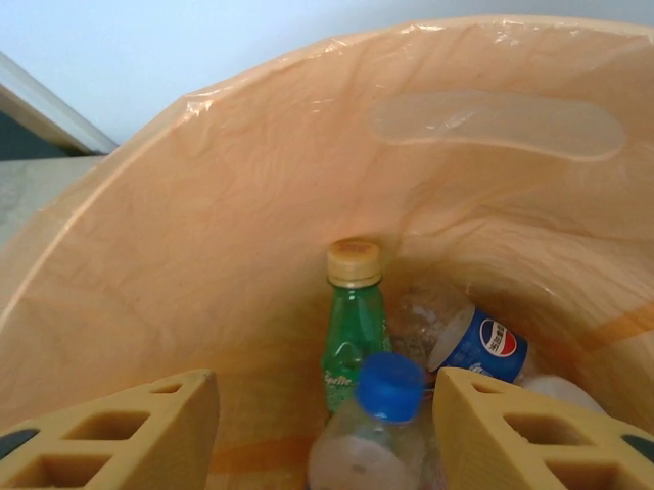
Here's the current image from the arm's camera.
If a sensor reports each object's distance from the lens in meters, which reading would be lower, the orange liner at pixel (205, 226) or the Pepsi bottle at pixel (480, 346)?
Answer: the orange liner
If someone who confuses left with right were asked to point at the object on the left here, which would they point at, the gold-capped green bottle at pixel (353, 327) or the orange liner at pixel (205, 226)?
Answer: the gold-capped green bottle
To make the gold-capped green bottle at pixel (353, 327)'s bounding box enclose the orange liner at pixel (205, 226) as well, do you extend it on the right or left side?
Answer: left
Is the blue-capped bottle at pixel (373, 449)'s pixel column index in the image lower than the Pepsi bottle at pixel (480, 346)'s?
Answer: yes
In this photo, which way should my eyes move to go from the Pepsi bottle at pixel (480, 346) to the blue-capped bottle at pixel (373, 449), right or left?
Answer: left
